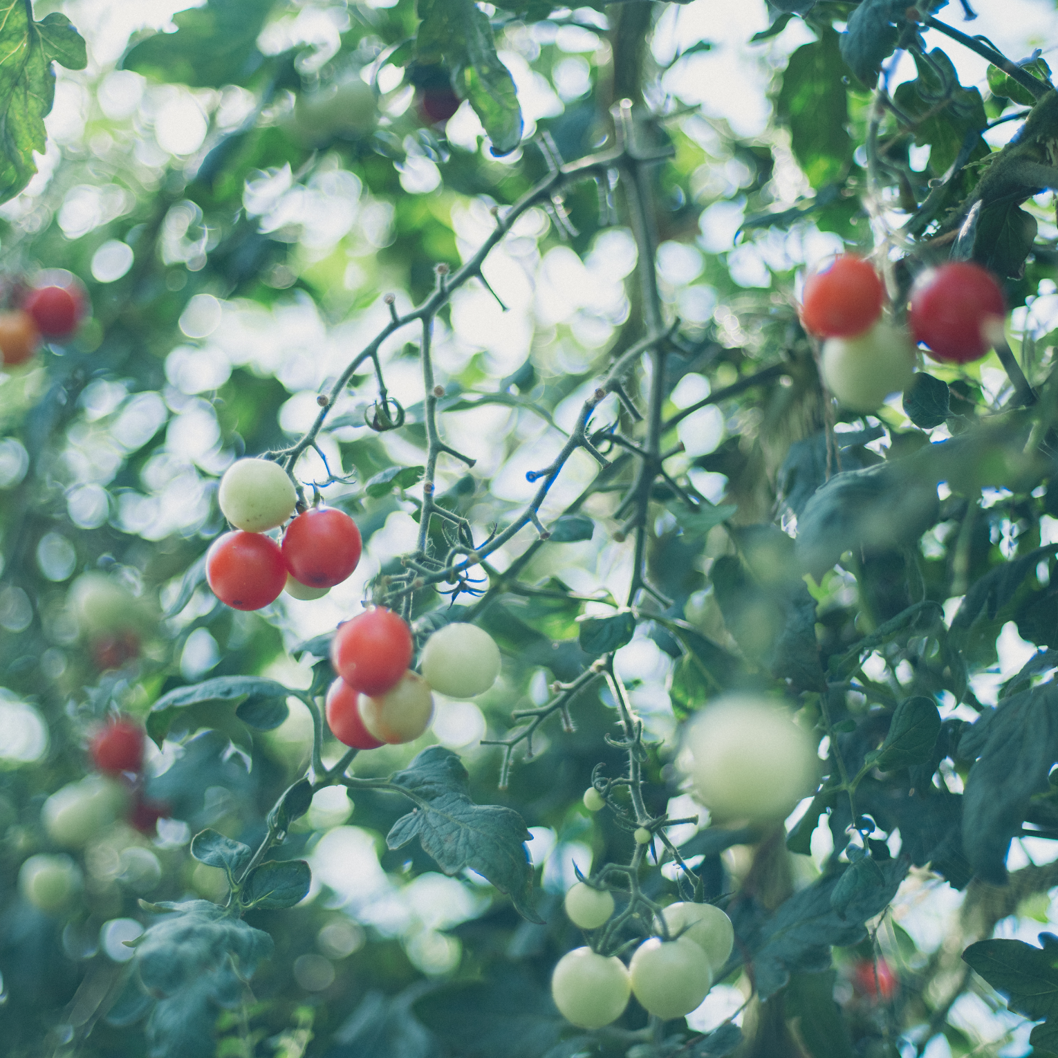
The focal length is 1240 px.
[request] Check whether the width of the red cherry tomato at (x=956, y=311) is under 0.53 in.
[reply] no
